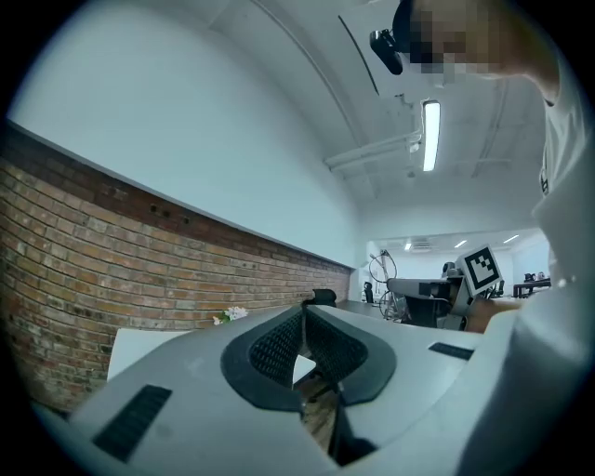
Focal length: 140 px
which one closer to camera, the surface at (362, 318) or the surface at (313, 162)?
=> surface at (362, 318)
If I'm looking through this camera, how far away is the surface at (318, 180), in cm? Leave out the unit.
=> 166.8
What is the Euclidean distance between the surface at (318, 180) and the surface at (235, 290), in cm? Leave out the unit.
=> 149.0
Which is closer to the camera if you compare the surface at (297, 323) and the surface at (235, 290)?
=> surface at (297, 323)
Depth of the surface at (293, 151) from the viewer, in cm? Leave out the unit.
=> 128.5
